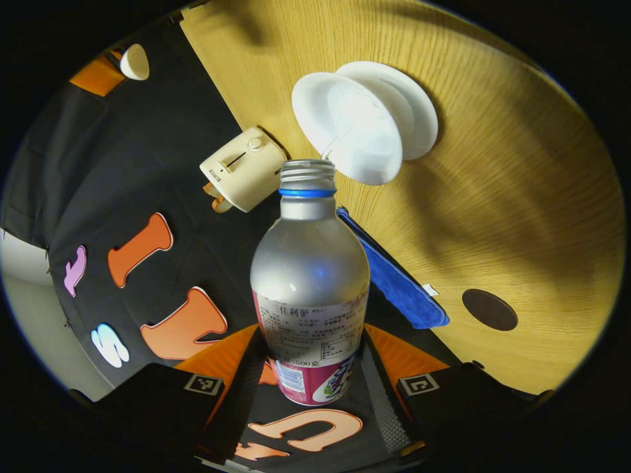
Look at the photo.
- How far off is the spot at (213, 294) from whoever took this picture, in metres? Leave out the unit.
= 0.465
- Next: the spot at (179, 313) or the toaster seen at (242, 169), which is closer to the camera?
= toaster seen at (242, 169)
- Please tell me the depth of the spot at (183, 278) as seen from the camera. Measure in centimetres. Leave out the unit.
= 48.3
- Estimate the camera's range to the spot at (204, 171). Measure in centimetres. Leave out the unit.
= 32.2
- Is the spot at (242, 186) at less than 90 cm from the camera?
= Yes.
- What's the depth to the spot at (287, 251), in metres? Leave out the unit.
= 0.088
